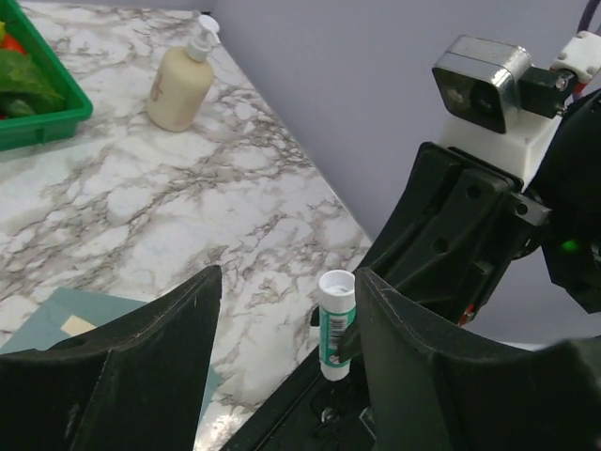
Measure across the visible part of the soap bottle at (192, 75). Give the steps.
Actual span ≈ 7.4 cm
Opposite edges: (162, 60), (210, 84)
Apparent span = √((210 − 162)² + (84 − 60)²) = 54 px
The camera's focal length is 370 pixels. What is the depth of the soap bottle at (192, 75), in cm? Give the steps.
Depth = focal length × actual span / apparent span = 370 × 7.4 / 54 = 50.7 cm
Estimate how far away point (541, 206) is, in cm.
18.6
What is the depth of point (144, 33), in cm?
68.5
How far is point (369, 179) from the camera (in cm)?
78.0
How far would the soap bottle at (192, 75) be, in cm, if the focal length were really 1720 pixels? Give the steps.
Depth = focal length × actual span / apparent span = 1720 × 7.4 / 54 = 235.7 cm
